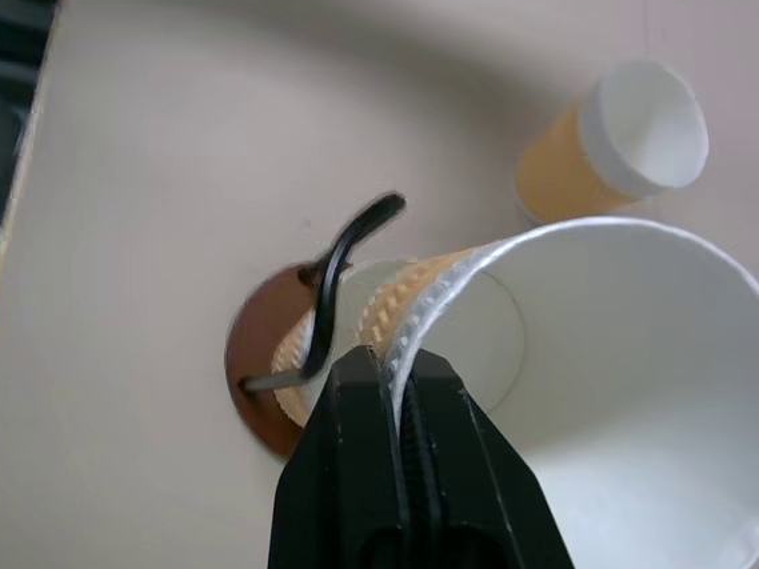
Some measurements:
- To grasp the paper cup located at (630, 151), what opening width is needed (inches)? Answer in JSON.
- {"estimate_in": 2.5}
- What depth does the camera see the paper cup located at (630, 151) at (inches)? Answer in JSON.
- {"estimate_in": 11.7}
